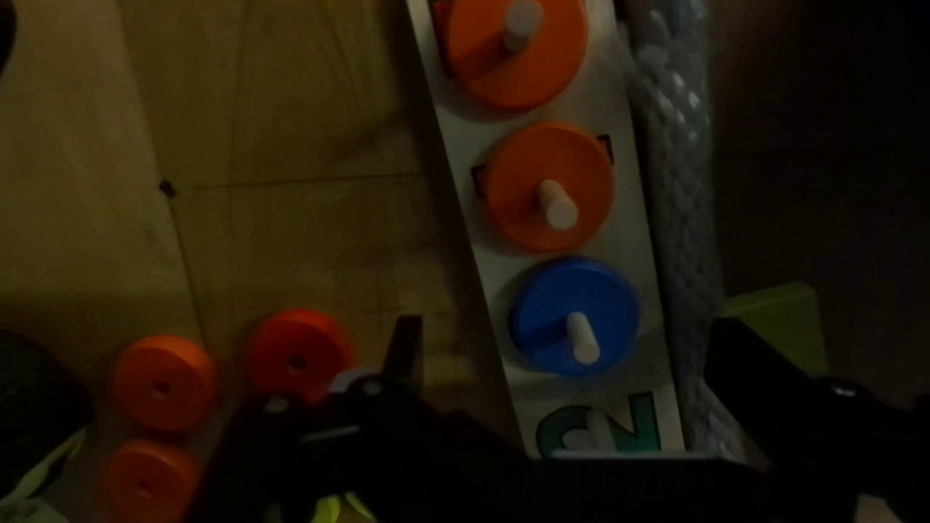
Please determine how far apart the wooden board @ (462, 141) and the blue disc @ (545, 308) are. Measure in inches.
Around 2.2 inches
Edge to edge, how wide is the blue disc @ (545, 308)? Measure in inches.
Around 1.5 inches
camera to the blue disc @ (545, 308) distance pls
Measure in inches.
Around 6.2 inches
